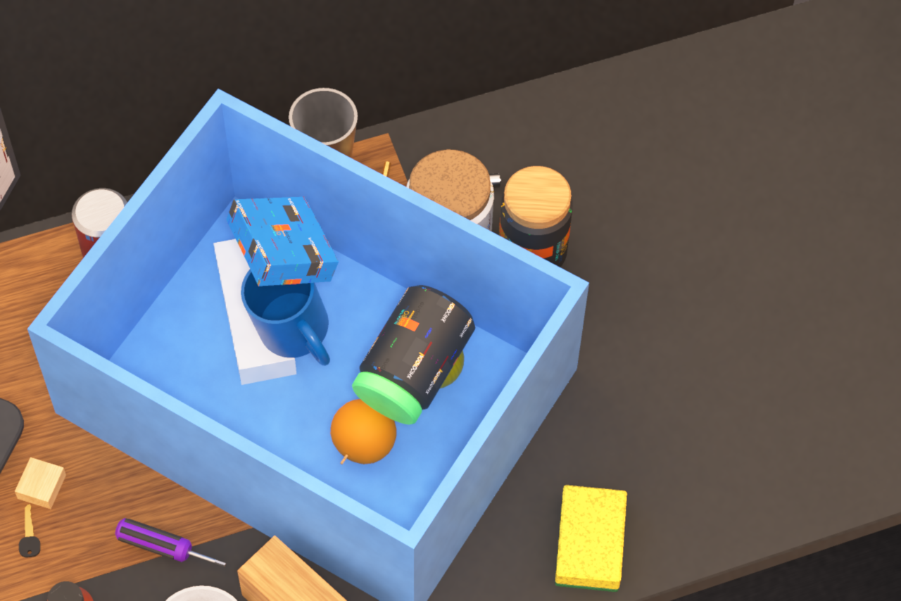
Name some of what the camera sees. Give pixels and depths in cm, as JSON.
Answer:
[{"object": "key", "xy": [29, 538], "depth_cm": 199.7}, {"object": "jar", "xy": [413, 354], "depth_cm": 194.8}]

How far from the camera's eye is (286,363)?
2.06 metres

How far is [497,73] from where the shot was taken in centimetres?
275.1

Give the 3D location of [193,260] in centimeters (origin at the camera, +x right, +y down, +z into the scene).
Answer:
(-25.3, -3.9, 214.1)

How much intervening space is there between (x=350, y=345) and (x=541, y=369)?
23.9cm

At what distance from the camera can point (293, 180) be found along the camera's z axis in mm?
2076

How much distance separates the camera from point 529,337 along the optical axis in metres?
2.07

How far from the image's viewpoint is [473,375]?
6.837 ft

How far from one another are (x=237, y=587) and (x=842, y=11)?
0.89 meters

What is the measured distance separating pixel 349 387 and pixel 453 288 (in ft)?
0.45

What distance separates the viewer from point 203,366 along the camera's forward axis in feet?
6.84

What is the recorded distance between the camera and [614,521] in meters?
1.99

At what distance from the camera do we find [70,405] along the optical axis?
2018 millimetres

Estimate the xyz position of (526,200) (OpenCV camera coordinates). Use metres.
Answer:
(0.072, -0.095, 2.055)

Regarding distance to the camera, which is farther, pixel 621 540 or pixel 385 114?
pixel 385 114

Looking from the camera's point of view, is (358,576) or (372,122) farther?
(372,122)

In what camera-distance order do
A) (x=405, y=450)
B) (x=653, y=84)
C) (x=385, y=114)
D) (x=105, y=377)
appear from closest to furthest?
(x=105, y=377)
(x=405, y=450)
(x=653, y=84)
(x=385, y=114)

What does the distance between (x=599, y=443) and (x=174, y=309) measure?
17.05 inches
